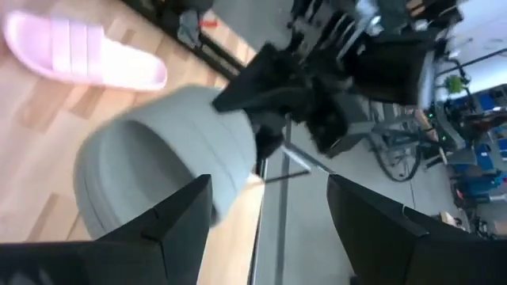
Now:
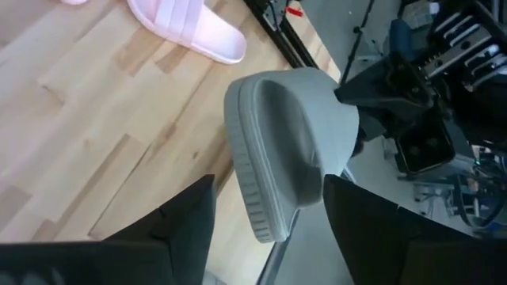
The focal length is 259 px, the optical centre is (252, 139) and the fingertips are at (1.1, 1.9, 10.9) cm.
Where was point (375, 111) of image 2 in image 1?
[268, 105]
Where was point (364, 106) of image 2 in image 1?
[251, 106]
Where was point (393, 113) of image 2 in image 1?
[283, 103]
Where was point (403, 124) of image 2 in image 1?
[298, 110]
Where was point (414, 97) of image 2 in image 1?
[294, 84]
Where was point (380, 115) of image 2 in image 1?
[277, 107]
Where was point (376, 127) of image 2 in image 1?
[277, 119]
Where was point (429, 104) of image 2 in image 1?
[308, 87]
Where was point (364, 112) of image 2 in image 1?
[260, 109]
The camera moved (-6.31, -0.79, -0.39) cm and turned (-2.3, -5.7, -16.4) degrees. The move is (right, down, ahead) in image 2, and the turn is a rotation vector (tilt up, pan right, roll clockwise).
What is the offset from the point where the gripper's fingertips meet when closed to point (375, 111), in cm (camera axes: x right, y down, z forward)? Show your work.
Same point in image 1: (268, 105)
Lens distortion: small
Without the rotation = (268, 105) rotated by (2.3, 5.7, 16.4) degrees = (305, 104)
Disparity in x = 305 - 375 = -70 px
Pixels from centre = 305 - 252 = 53 px
Depth = (focal length * move right - pixels from centre * move ahead) / disparity = (259 * (-6.31) - 53 * (-0.39)) / (-70) = (-1634.29 - (-20.67)) / (-70) = -1613.62 / (-70) = 23.1 cm
Right of the camera = (x - centre x) * depth / focal length = (375 - 252) * 23.1 / 259 = 11.0 cm
Down from the camera = (y - centre y) * depth / focal length = (111 - 139) * 23.1 / 259 = -2.5 cm
Offset = (right, down, depth) - fingertips = (11.0, -2.5, 23.1) - (1.1, 1.9, 10.9) = (9.9, -4.4, 12.2) cm
Between the fingers? no
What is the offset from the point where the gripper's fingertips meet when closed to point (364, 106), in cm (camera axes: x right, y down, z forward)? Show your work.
Same point in image 1: (251, 106)
Lens distortion: small
Without the rotation = (251, 106) rotated by (2.3, 5.7, 16.4) degrees = (288, 100)
Disparity in x = 288 - 364 = -76 px
Pixels from centre = 288 - 252 = 36 px
Depth = (focal length * move right - pixels from centre * move ahead) / disparity = (259 * (-6.31) - 36 * (-0.39)) / (-76) = (-1634.29 - (-14.04)) / (-76) = -1620.25 / (-76) = 21.3 cm
Right of the camera = (x - centre x) * depth / focal length = (364 - 252) * 21.3 / 259 = 9.2 cm
Down from the camera = (y - centre y) * depth / focal length = (106 - 139) * 21.3 / 259 = -2.7 cm
Offset = (right, down, depth) - fingertips = (9.2, -2.7, 21.3) - (1.1, 1.9, 10.9) = (8.1, -4.6, 10.4) cm
Between the fingers? no
